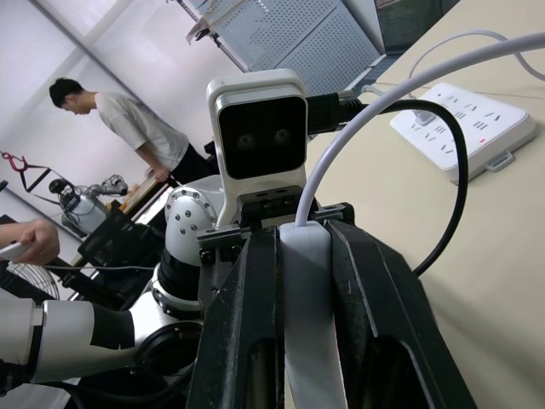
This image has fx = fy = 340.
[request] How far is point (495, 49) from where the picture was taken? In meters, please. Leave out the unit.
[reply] 0.073
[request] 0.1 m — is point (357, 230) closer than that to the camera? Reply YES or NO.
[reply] YES
